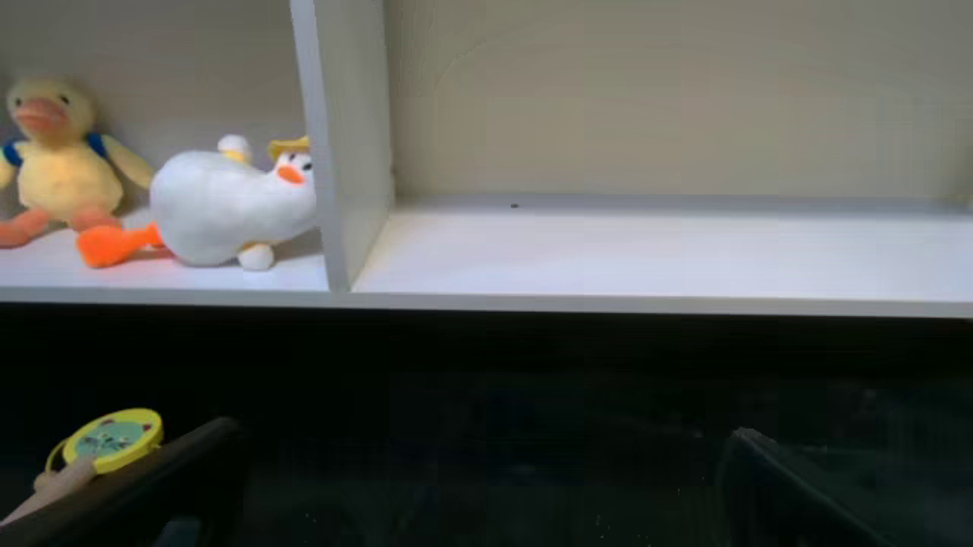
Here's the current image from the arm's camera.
Q: Current distance from fingertips to the white duck plush @ (228, 205)?
A. 41.3 centimeters B. 16.8 centimeters C. 26.3 centimeters D. 64.8 centimeters
A: C. 26.3 centimeters
Q: left shift needed to align gripper with the yellow duck plush @ (61, 145)?
A. No B. Yes
A: B. Yes
Q: Lining up with the white divider — what's the left/right and up/down move for the gripper?
A. right by 8.7 centimeters, then up by 0.8 centimeters B. left by 8.7 centimeters, then up by 0.8 centimeters
A: B. left by 8.7 centimeters, then up by 0.8 centimeters
Q: how far ahead along the gripper direction is the white divider
A. 7.7 centimeters B. 22.2 centimeters C. 13.1 centimeters
A: B. 22.2 centimeters
Q: How far should the end effector advance along its axis to be level with the yellow duck plush @ (61, 145)?
A. 29.2 centimeters B. 80.5 centimeters C. 48.5 centimeters
A: A. 29.2 centimeters
